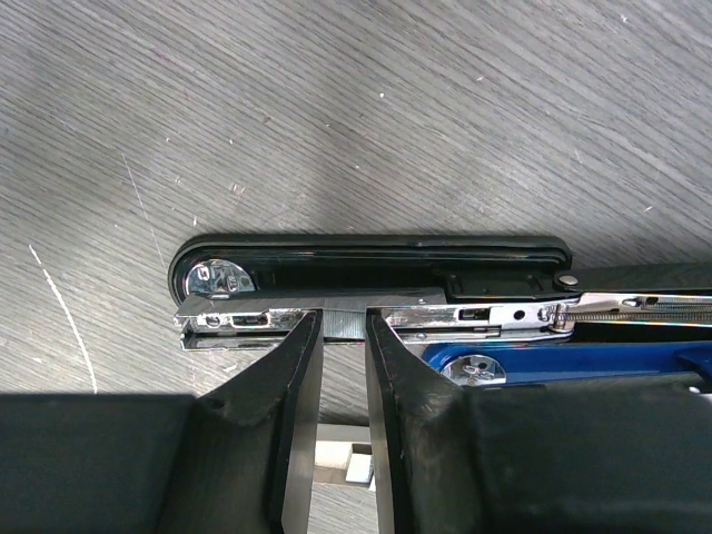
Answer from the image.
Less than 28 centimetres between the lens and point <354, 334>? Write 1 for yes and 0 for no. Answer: 1
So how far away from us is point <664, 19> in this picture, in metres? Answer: 0.135 metres
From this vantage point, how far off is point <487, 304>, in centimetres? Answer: 14.9 centimetres
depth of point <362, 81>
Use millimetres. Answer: 147 millimetres
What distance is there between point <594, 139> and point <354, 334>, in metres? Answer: 0.108 metres
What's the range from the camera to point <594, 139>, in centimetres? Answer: 15.1 centimetres
